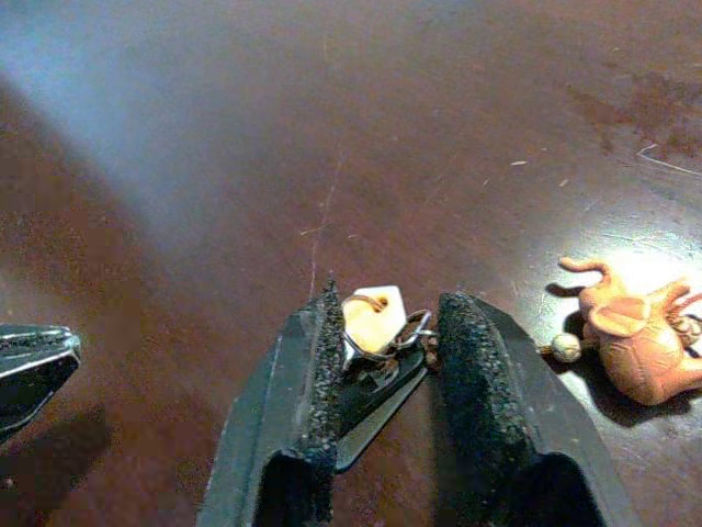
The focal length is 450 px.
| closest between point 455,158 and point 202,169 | point 455,158 |
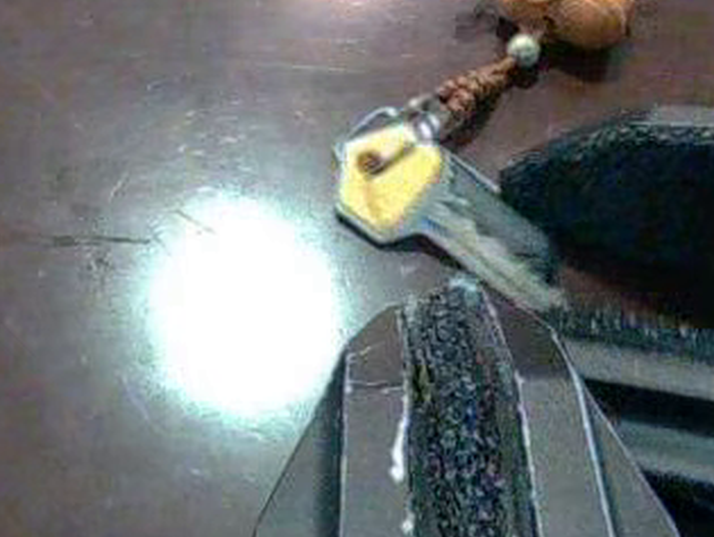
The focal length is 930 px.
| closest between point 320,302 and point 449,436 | point 449,436 |
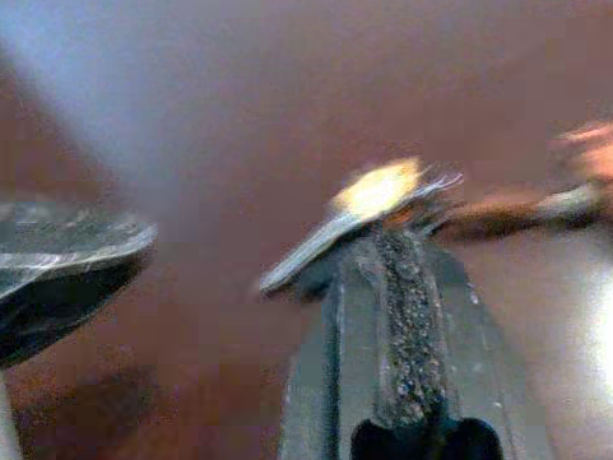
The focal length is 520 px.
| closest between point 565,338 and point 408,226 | point 565,338 |
